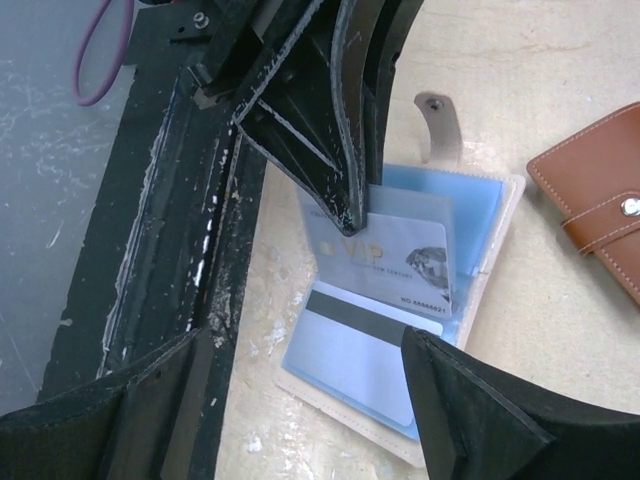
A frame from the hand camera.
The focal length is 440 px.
The card holder located at <638, 190> sits 0.193 m from the gripper's fingertips.
